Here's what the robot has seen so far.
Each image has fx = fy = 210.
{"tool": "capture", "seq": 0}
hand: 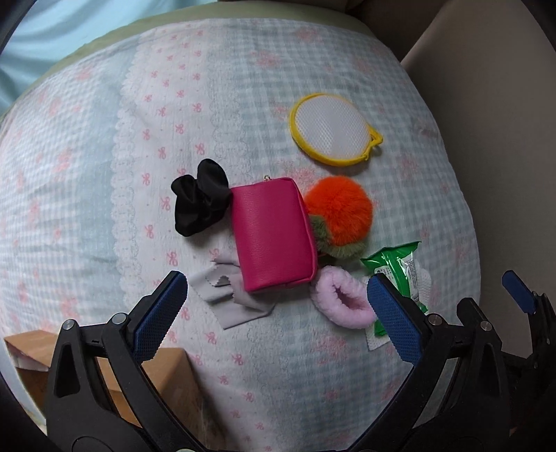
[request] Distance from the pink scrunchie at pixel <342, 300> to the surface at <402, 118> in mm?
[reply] 295
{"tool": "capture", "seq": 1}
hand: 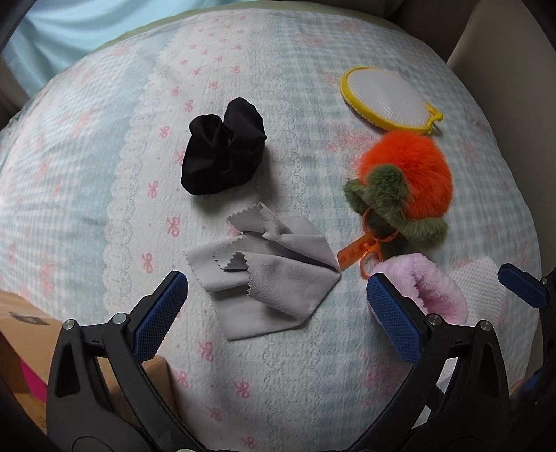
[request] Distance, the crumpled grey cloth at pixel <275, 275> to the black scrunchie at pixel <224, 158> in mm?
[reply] 82
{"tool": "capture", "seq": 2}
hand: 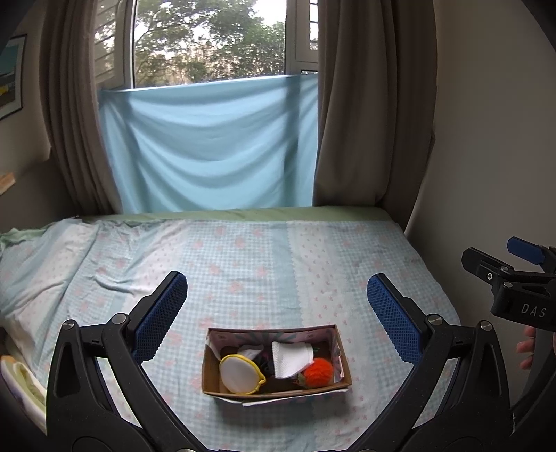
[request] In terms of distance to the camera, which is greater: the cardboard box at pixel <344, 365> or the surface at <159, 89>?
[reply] surface at <159, 89>
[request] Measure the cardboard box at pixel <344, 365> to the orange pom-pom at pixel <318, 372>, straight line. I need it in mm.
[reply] 61
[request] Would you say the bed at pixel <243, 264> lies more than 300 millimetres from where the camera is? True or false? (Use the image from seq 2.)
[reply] True.
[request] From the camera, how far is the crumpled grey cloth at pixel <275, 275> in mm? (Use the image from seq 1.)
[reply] 126
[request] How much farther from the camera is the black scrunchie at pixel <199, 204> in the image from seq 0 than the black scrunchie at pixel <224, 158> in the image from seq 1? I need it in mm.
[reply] 49
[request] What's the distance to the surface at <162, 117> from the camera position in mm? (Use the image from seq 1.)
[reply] 183
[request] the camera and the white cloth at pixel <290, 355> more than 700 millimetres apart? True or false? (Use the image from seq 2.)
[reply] False.
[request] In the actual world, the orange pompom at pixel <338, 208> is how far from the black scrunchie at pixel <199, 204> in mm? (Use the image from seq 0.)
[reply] 126
